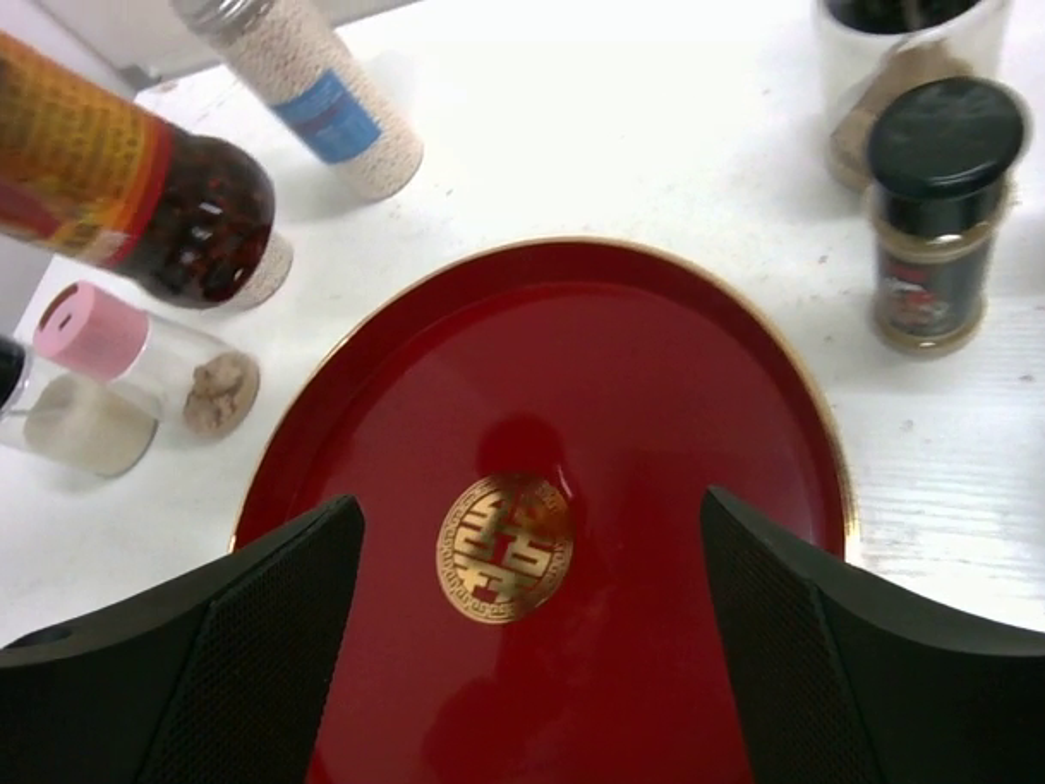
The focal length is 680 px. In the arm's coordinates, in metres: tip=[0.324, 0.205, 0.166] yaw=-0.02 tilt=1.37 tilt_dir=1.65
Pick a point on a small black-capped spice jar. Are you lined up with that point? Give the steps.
Small black-capped spice jar: at (948, 141)
Where the gripper would land if lowered straight down: (696, 618)
Offset right in the image ≈ 0.109 m
Offset up in the image ≈ 0.099 m
Image right, in the arm's axes = (cos(yaw), sin(yaw)) = (cos(-0.02), sin(-0.02)) = (1.000, -0.020)
Image up, in the arm's axes = (-sin(yaw), cos(yaw)) = (0.020, 1.000)
Move = offset right * image right + offset up * image up = 0.109 * (1.000, -0.020) + 0.099 * (0.020, 1.000) = (0.111, 0.097) m
New position = tip + move = (0.324, 0.205) + (0.111, 0.097) = (0.435, 0.302) m
Length of the move = sqrt(0.111^2 + 0.097^2) = 0.147 m
Lined up (within 0.02 m)? 0.147 >= 0.02, so no
